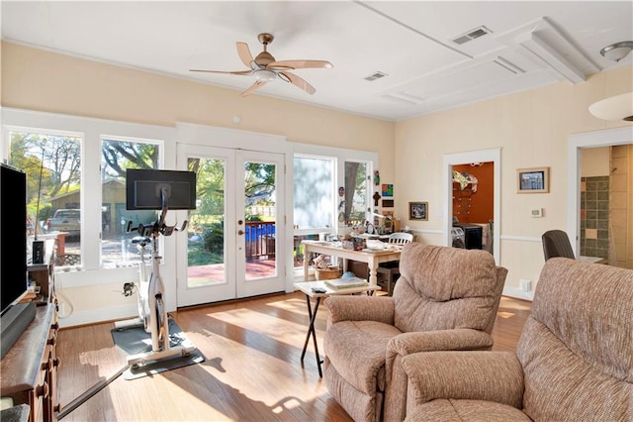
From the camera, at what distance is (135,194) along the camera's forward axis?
9.32 feet

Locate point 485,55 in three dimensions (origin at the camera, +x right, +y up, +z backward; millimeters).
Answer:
(1783, 1636, -3619)

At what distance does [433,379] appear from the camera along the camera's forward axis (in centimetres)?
148

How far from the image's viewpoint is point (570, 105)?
4207mm

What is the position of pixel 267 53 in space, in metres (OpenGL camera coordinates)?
(-0.42, 1.35, -2.95)

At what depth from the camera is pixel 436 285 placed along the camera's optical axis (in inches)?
88.7

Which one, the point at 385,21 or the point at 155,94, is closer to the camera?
the point at 385,21

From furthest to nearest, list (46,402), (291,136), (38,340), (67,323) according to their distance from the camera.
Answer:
(291,136), (67,323), (46,402), (38,340)

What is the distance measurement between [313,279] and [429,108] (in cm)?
335

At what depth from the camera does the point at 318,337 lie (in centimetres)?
334

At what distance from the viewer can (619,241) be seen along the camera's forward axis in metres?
5.15

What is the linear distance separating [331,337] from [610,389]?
138cm

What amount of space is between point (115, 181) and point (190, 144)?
0.94 metres

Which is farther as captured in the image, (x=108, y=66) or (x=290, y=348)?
(x=108, y=66)

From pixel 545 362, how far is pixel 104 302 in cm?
404

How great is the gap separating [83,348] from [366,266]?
12.1 ft

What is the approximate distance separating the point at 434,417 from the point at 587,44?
3783 mm

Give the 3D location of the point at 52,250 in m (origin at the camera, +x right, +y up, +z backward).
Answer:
(-1.93, -0.29, -2.51)

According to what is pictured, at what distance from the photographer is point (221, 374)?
264cm

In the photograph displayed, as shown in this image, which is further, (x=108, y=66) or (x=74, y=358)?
(x=108, y=66)

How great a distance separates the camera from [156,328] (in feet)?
9.34

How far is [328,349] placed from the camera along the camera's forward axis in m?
2.22

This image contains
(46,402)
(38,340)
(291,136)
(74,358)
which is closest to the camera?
(38,340)
